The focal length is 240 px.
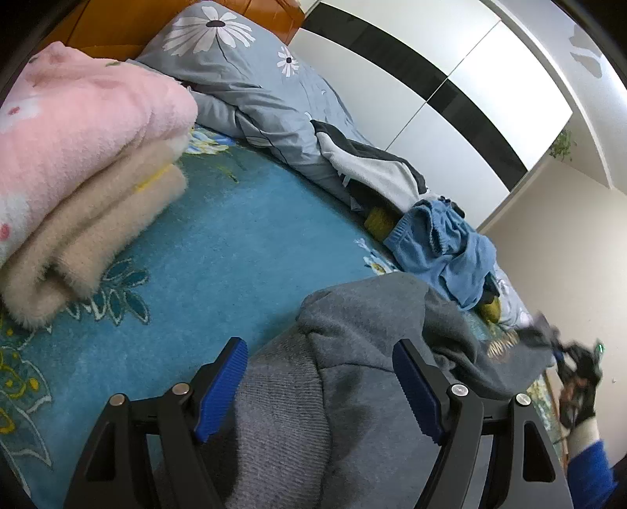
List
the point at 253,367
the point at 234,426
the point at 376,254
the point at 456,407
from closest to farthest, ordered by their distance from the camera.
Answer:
1. the point at 456,407
2. the point at 234,426
3. the point at 253,367
4. the point at 376,254

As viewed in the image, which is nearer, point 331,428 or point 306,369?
point 331,428

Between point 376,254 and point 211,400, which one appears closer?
point 211,400

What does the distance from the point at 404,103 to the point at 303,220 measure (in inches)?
63.97

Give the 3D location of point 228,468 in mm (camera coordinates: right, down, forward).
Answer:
(-43, 94, 82)

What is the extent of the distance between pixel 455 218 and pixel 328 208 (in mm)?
277

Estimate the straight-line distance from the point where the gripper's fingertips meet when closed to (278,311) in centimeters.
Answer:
7.8

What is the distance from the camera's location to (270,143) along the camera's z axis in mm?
393

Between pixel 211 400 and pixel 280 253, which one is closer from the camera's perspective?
pixel 211 400

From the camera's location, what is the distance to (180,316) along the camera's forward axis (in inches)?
5.70

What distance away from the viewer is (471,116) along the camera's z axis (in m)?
1.226

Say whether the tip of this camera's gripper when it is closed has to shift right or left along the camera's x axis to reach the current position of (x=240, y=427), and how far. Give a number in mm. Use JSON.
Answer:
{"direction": "left", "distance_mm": 38}

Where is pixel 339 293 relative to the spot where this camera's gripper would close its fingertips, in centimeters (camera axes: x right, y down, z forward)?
(1.6, -2.0, 4.5)

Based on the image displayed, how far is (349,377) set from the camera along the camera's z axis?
133 mm

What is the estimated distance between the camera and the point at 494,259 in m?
0.444

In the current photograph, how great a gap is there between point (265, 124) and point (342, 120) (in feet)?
3.005

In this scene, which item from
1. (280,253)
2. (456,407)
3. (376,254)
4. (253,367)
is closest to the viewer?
(456,407)

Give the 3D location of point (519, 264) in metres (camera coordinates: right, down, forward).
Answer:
(2.481, -0.122, 2.198)

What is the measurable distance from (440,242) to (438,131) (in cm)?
154.2

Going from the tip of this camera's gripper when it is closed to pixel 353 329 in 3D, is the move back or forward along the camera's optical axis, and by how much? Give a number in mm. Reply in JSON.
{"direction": "forward", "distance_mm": 30}

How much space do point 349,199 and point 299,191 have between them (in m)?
0.096

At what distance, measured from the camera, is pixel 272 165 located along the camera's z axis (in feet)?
1.311

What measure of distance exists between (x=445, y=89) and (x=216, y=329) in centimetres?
195.8

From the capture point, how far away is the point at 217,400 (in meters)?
0.073

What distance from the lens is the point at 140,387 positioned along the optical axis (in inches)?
3.87

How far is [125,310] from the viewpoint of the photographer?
120 mm

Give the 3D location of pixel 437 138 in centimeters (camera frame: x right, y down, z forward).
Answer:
(88.5, -100.2, 140.9)
